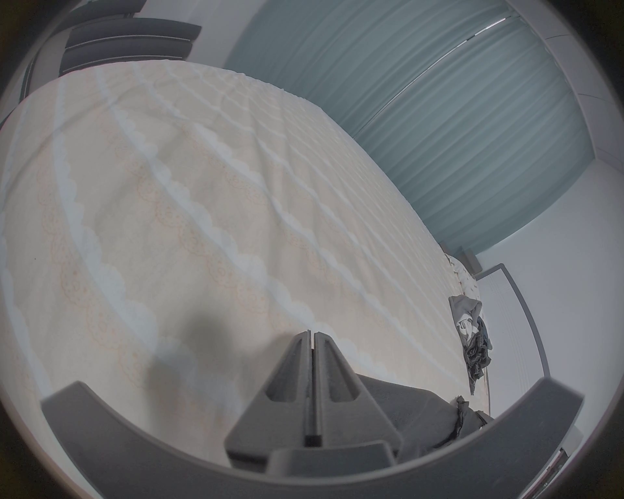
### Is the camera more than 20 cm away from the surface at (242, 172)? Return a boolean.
false

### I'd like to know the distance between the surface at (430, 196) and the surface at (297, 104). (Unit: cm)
139.7 cm

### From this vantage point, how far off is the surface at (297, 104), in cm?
57.1 cm

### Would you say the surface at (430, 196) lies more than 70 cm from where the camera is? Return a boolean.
true

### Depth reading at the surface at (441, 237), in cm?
150.1 cm

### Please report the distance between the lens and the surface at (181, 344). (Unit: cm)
7.0 cm

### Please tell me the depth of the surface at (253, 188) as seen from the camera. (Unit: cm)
16.3 cm

